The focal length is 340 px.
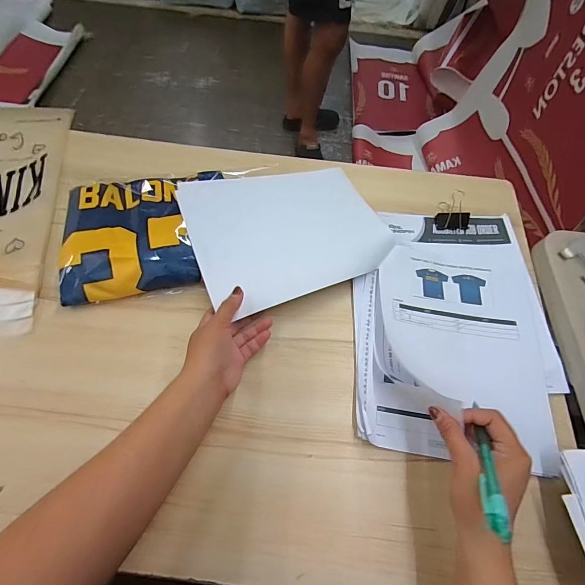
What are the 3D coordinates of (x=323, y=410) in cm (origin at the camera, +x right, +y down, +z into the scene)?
(3.9, 14.6, 42.6)

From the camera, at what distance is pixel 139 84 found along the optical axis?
187.2 cm

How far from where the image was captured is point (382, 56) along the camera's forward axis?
2.167m

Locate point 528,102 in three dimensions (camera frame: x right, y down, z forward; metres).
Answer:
(0.843, -0.679, 1.231)

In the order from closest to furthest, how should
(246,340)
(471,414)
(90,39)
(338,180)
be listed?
(471,414) → (246,340) → (338,180) → (90,39)

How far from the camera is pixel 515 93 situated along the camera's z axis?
129.9 cm

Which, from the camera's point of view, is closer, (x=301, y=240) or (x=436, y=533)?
(x=436, y=533)

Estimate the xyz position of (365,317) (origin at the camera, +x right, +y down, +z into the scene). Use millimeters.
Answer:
(100, 35, 473)

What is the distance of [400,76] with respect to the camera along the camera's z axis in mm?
2079

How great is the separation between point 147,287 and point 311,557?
0.372m

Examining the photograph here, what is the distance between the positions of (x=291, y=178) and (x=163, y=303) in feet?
0.929

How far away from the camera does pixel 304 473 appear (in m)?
0.395

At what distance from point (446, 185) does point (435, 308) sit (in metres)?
0.238

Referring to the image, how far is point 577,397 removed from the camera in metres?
0.427

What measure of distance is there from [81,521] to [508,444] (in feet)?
1.170

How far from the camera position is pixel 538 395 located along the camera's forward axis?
432 mm

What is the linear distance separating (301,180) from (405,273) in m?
0.226

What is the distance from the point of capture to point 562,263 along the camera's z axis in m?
0.491

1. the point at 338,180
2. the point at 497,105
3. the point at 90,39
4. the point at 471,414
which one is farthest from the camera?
the point at 90,39

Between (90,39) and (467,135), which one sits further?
(90,39)

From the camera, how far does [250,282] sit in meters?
0.473

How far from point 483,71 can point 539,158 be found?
0.569 meters
